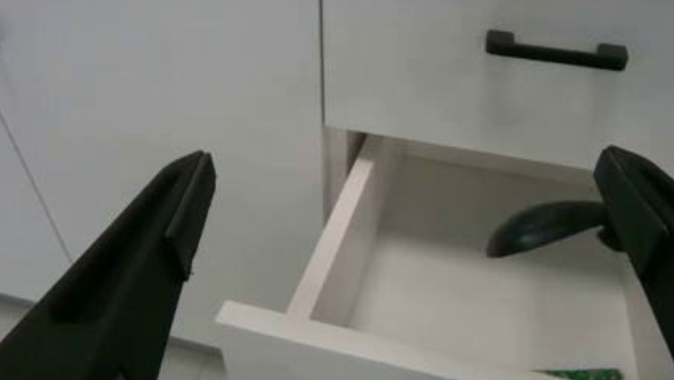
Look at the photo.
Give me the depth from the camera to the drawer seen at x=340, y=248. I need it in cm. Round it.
Approx. 43 cm.

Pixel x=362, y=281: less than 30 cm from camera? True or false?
False.

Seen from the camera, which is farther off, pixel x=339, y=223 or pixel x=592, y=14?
Pixel x=339, y=223.

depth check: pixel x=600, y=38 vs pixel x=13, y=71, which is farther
Pixel x=13, y=71.

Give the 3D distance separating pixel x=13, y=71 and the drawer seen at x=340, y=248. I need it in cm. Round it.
Approx. 40 cm.

